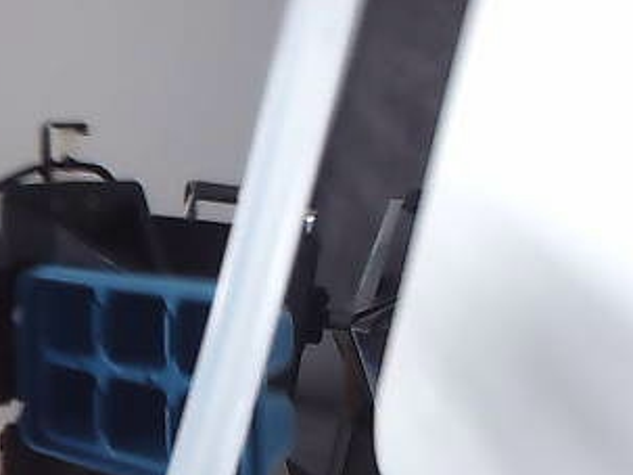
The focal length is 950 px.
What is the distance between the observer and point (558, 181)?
0.460 m

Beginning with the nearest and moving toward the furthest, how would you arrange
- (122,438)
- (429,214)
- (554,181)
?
(122,438)
(554,181)
(429,214)

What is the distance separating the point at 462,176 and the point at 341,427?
256.4cm

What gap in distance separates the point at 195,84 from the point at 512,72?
228.8cm

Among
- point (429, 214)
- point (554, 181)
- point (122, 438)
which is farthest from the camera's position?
point (429, 214)

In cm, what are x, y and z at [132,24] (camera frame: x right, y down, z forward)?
(-52.5, -60.9, 267.1)

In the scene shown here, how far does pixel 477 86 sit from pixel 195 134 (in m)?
2.269

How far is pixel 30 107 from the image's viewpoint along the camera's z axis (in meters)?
2.703

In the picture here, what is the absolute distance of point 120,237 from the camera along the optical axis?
0.360 m

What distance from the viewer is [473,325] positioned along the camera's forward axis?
52.6 cm

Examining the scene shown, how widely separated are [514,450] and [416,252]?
201mm

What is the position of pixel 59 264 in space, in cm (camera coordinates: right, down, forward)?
(-9.8, 1.0, 36.1)

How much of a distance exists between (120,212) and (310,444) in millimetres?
2779

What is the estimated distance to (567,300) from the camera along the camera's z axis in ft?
1.427

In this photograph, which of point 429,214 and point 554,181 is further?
point 429,214

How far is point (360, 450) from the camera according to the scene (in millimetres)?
2815

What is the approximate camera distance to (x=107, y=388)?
1.100 ft

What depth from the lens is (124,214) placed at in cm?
36.6

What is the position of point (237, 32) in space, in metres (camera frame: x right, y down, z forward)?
(-0.229, -0.592, 2.713)

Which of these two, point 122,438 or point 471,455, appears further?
point 471,455

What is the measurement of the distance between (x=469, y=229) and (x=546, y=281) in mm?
106

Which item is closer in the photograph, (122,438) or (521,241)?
(122,438)

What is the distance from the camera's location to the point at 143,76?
2.719m
